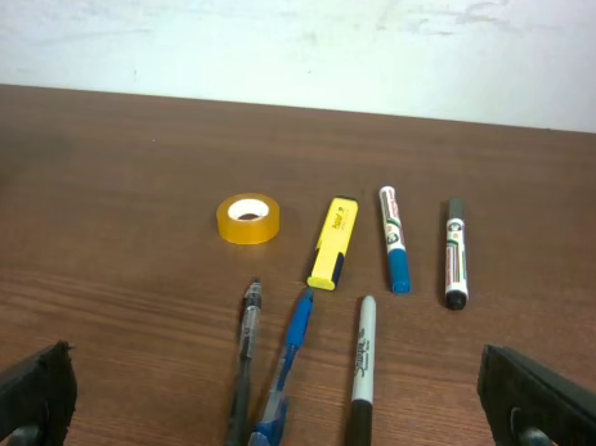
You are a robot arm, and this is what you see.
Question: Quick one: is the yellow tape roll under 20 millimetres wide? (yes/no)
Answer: no

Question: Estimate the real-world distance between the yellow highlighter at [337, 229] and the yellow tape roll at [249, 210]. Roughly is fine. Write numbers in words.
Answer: eighty-three millimetres

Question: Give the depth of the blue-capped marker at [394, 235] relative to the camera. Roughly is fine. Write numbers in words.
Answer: three hundred fifty-six millimetres

